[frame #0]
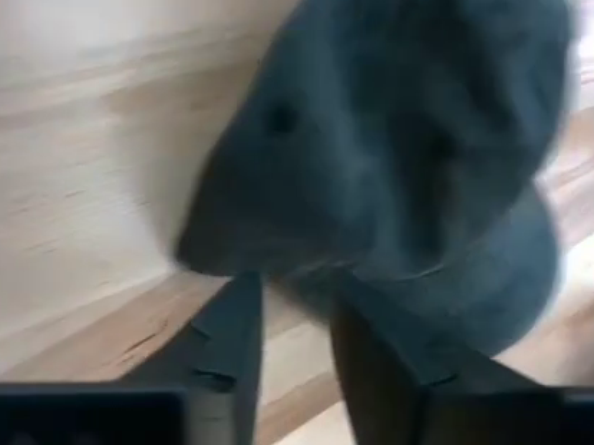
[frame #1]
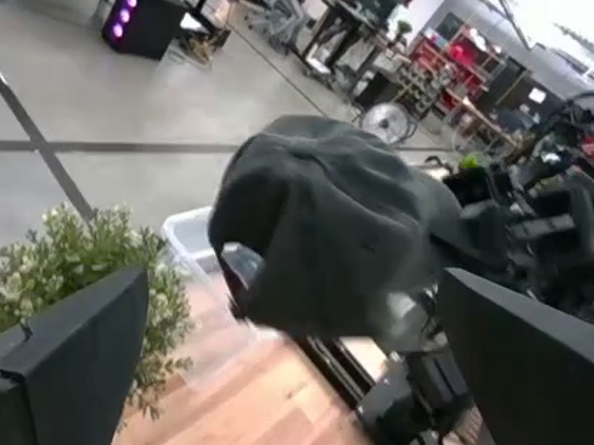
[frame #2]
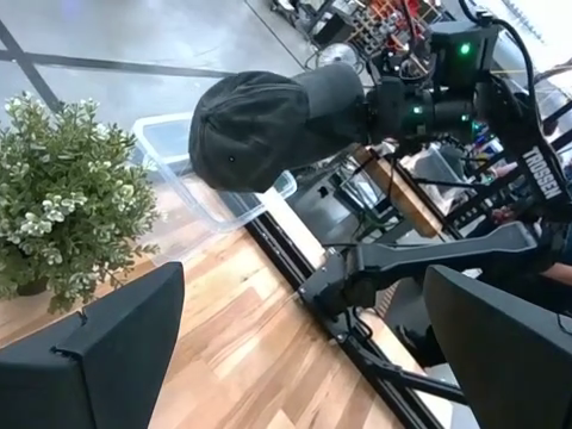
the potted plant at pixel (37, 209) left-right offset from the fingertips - left: 210 millimeters
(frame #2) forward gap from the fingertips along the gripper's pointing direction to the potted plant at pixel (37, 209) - 202 millimeters
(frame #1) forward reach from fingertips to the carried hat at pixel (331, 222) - 179 millimeters
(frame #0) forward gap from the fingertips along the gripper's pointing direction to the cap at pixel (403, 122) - 55 millimeters
